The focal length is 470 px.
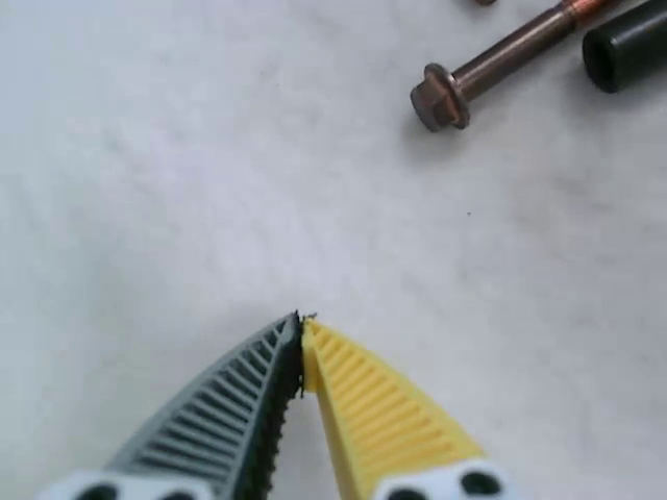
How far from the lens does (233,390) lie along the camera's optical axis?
0.314 feet

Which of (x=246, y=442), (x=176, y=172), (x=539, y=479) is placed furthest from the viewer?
(x=176, y=172)

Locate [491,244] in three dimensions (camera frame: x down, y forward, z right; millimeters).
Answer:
(-3, 137, 46)

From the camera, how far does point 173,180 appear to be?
17.5 cm

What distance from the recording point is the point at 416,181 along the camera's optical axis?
0.479ft

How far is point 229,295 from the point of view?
160mm

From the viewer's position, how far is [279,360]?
0.355 feet

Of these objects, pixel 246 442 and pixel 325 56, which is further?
pixel 325 56

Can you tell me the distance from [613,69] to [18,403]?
22.9 centimetres

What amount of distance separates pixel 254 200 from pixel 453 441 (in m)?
0.106

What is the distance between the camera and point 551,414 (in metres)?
0.127

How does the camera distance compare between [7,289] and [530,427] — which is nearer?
[530,427]

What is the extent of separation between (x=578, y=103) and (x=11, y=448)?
22.8 centimetres

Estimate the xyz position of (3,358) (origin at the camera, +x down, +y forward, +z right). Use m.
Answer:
(0.041, 0.183, -0.129)

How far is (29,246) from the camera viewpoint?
0.188 metres

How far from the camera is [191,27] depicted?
18.2 centimetres
